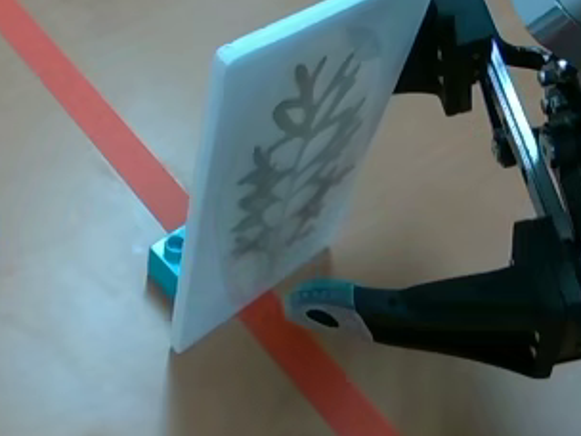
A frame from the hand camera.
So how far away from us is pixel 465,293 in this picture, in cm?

Somewhere near 22.9 centimetres.

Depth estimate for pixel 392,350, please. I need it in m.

Approximately 0.309 metres.

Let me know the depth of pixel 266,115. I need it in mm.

About 207 millimetres from the camera.

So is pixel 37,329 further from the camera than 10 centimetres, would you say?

Yes.

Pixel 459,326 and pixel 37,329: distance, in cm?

About 15.7 centimetres.

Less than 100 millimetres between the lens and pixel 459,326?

No.

